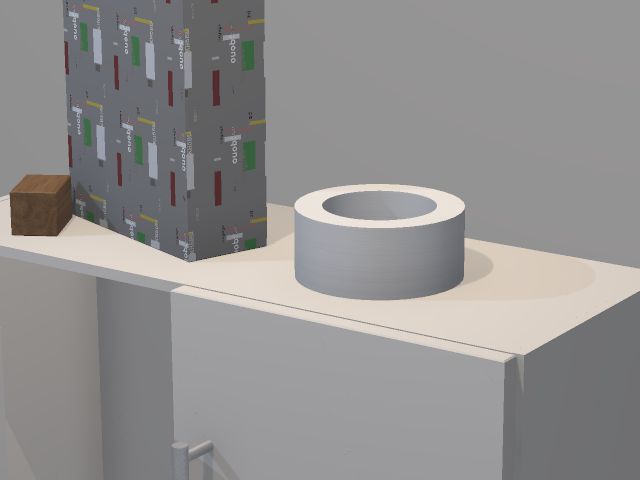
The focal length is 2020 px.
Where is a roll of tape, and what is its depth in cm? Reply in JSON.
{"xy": [379, 245], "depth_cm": 127.7}
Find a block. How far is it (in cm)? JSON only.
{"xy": [41, 205], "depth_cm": 142.9}
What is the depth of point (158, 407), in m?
1.630
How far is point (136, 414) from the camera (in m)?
1.646
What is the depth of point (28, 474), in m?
1.605
